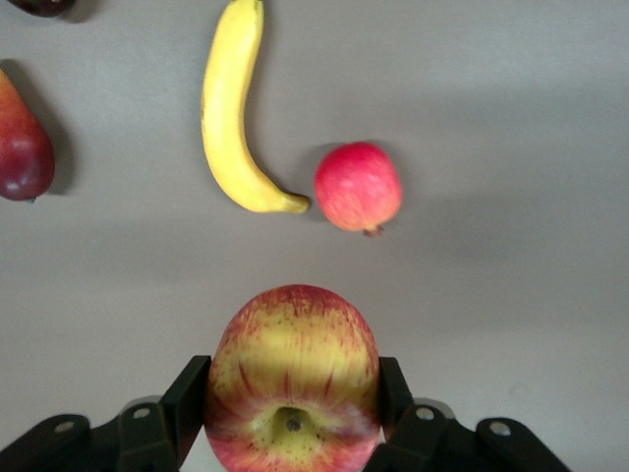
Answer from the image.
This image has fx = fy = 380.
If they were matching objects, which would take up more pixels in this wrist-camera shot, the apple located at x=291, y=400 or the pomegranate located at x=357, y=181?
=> The apple.
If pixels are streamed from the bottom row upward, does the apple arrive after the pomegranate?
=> No.
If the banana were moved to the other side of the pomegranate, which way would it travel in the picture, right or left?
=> Right.
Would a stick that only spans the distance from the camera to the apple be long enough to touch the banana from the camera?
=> No.
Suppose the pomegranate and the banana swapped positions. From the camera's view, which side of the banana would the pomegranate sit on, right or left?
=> Left.
